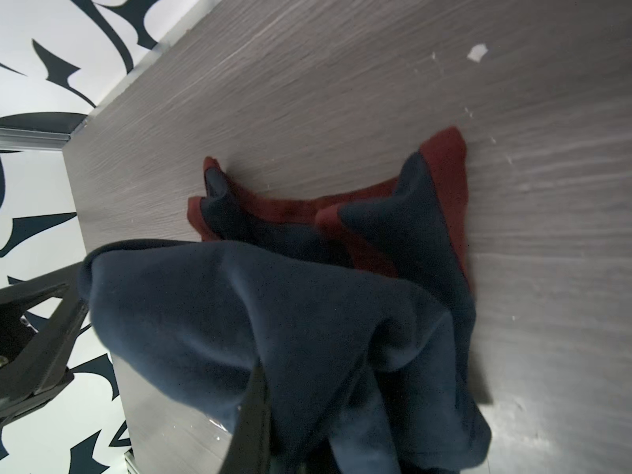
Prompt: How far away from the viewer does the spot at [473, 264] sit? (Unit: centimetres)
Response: 14.9cm.

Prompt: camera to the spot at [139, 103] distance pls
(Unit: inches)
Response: 13.5in.

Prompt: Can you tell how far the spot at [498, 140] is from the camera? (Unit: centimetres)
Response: 13.5cm.

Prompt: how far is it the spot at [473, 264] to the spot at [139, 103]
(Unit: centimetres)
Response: 41.5cm.

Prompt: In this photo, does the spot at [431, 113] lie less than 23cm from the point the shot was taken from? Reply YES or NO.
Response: YES.

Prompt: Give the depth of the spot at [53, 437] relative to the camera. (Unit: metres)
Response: 0.553m.

